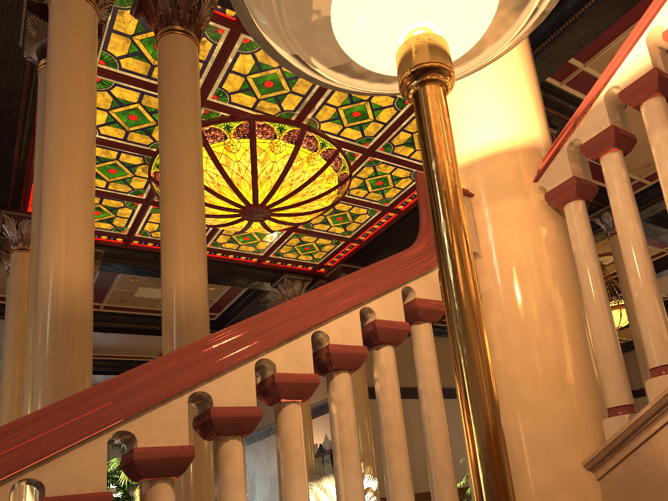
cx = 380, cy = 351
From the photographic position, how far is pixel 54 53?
14.1 ft

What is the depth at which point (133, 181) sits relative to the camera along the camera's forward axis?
8.30 meters

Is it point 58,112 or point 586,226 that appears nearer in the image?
point 586,226

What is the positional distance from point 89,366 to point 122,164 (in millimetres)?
5160

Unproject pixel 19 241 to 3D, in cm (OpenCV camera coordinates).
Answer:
(-520, -158, 816)

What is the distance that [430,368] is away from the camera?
139 centimetres

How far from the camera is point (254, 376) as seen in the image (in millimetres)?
1091

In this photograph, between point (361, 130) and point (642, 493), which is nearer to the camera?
point (642, 493)

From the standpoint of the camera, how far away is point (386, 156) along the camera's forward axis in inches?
334

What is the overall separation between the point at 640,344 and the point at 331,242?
5.96 meters

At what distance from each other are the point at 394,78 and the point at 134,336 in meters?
15.2

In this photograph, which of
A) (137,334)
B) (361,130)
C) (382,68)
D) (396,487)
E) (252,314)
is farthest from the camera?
(137,334)

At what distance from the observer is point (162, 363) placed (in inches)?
40.8

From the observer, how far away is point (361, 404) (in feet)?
35.4

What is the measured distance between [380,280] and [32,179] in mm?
8477

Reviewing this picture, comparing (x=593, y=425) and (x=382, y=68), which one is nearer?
(x=382, y=68)

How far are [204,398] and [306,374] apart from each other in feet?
0.68

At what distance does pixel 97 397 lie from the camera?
3.14 ft

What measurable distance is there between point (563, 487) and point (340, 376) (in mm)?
616

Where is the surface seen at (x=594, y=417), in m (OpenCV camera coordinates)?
(0.55, 0.17, 1.43)

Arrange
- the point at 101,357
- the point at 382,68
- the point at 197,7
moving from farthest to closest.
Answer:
the point at 101,357 > the point at 197,7 > the point at 382,68

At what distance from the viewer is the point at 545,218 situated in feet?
5.12

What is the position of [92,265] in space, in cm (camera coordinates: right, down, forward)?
(-205, -61, 404)
